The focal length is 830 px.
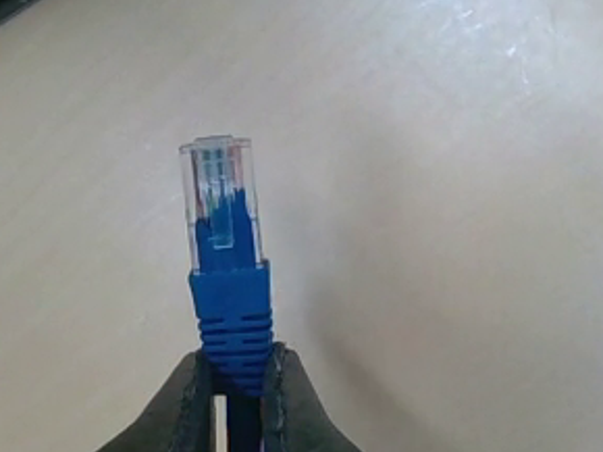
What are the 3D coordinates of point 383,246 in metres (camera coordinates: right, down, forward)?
(0.018, 0.005, 0.179)

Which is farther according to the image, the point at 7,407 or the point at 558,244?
the point at 7,407

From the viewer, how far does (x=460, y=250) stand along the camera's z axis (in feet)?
0.578

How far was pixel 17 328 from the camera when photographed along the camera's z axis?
0.199 m

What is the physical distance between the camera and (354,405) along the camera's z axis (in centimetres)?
18.3

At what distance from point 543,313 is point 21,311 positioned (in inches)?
4.80

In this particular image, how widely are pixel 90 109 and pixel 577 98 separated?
0.107 m

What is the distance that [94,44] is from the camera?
18.9 centimetres

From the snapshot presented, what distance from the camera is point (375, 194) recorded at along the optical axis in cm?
17.9

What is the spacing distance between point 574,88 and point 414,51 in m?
0.033

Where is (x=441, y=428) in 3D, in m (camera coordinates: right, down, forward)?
(0.031, 0.044, 0.180)

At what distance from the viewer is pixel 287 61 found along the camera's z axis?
181 mm

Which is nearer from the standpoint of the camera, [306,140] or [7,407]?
[306,140]

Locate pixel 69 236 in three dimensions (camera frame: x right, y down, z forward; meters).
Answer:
(-0.055, 0.003, 0.194)

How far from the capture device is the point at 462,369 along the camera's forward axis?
17.8 cm

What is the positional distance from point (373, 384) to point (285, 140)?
57 millimetres

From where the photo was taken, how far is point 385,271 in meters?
0.180

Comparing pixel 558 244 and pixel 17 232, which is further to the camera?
pixel 17 232

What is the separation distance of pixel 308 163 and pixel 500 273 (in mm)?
47

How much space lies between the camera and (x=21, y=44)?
0.634ft

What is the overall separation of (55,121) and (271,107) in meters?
0.052
